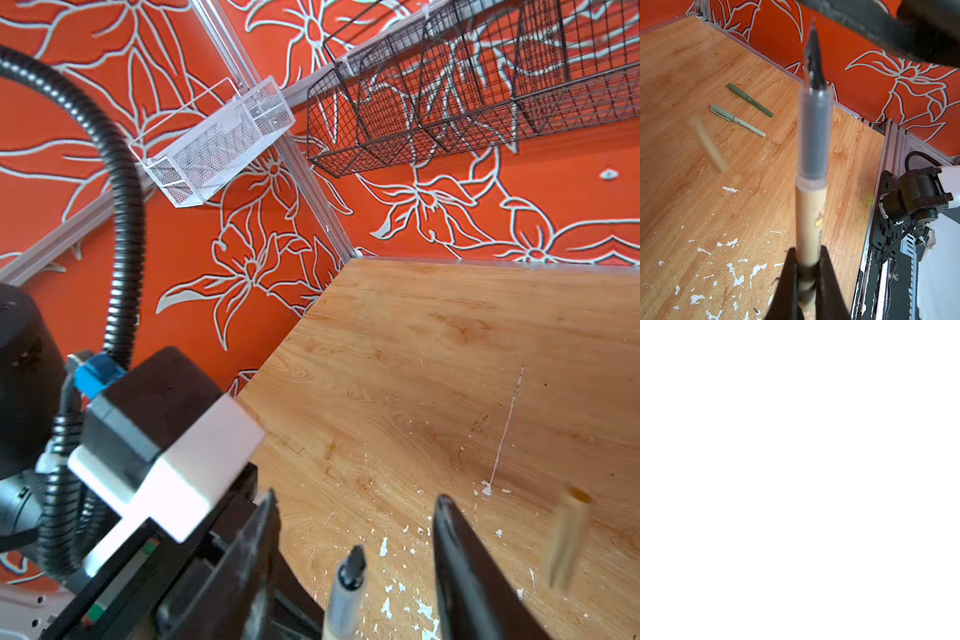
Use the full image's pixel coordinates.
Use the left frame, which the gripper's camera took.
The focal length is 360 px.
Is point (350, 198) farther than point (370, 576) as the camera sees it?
Yes

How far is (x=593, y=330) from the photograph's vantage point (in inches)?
18.01

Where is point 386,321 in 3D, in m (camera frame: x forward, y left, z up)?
(0.713, -0.137, -0.003)

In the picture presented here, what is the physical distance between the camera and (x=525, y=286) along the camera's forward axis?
574 mm

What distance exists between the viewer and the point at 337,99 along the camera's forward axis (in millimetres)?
662

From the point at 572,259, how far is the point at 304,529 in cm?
58.3

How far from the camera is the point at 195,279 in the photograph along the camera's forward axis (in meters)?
0.788

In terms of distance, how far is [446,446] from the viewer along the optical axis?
471 mm

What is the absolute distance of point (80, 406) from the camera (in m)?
0.137

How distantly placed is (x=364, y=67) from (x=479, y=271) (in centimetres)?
38.8

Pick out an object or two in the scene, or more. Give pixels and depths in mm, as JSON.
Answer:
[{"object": "tan cap", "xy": [568, 538], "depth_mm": 336}]

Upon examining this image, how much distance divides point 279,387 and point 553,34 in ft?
2.232

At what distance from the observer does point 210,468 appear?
11.1cm

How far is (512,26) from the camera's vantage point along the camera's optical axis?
0.402m

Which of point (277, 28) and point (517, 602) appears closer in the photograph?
point (517, 602)

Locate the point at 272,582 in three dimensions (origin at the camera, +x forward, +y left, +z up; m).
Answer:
(0.090, 0.011, -0.060)

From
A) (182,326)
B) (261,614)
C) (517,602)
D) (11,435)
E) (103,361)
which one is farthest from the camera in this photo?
(182,326)

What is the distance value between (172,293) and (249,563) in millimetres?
750
